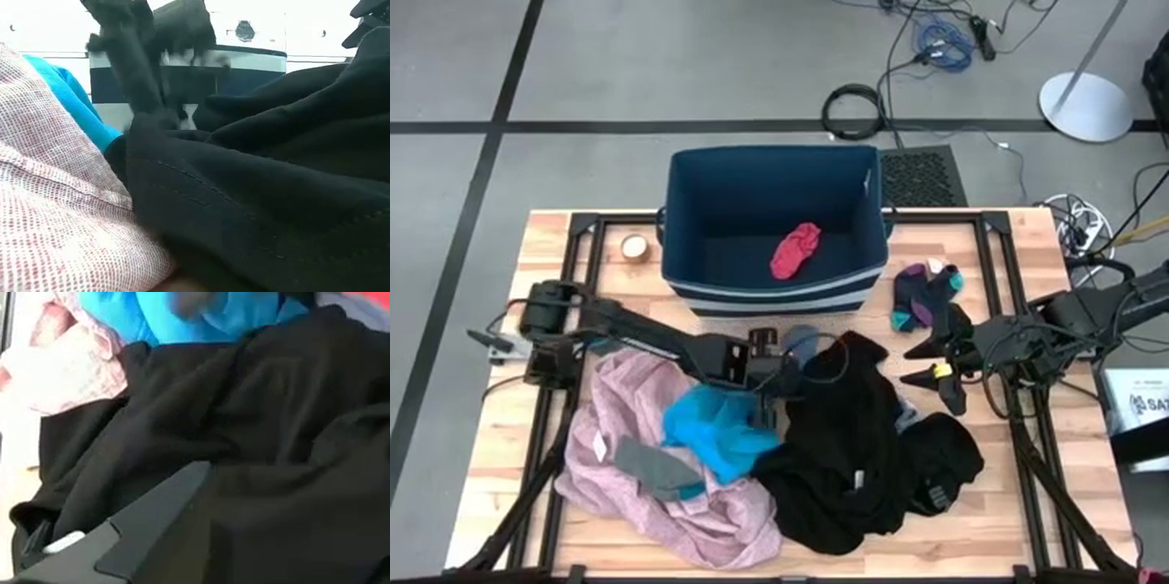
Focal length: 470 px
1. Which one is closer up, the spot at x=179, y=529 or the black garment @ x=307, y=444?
The spot at x=179, y=529
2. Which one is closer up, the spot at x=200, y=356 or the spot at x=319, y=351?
The spot at x=319, y=351
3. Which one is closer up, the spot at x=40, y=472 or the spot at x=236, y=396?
The spot at x=236, y=396
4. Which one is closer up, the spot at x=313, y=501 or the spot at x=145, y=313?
The spot at x=313, y=501
